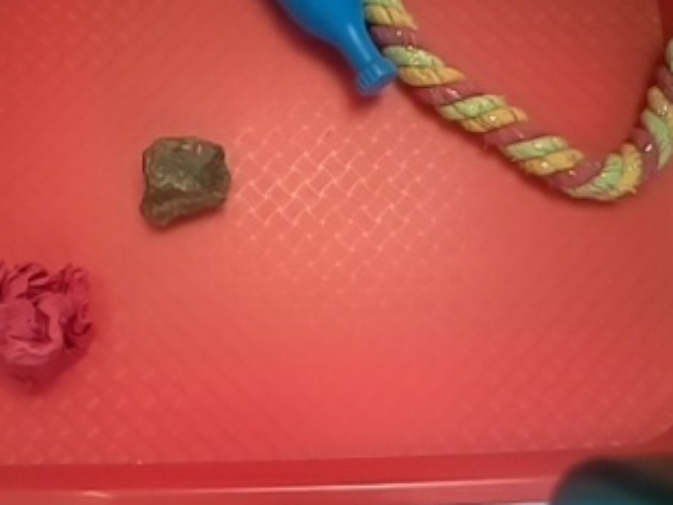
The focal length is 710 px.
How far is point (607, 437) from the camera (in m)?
0.292
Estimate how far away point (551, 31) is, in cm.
30.9
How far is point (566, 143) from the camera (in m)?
0.292
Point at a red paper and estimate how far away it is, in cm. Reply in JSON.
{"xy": [33, 316], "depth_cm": 26.0}
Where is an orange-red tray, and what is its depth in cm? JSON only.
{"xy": [490, 335], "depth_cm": 29.5}
